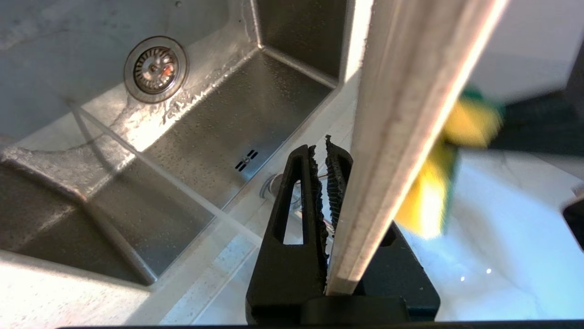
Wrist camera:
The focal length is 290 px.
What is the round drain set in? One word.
Sink
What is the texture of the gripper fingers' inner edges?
They have a ridged, jagged texture.
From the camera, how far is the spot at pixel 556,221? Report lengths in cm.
about 57.3 centimeters
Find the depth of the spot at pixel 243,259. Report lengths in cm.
about 55.5 centimeters
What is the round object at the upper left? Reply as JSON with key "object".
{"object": "drain"}
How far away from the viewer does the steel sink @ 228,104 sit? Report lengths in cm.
about 60.1 centimeters
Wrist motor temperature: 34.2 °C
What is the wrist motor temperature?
The wrist motor temperature is 34.2 °C.
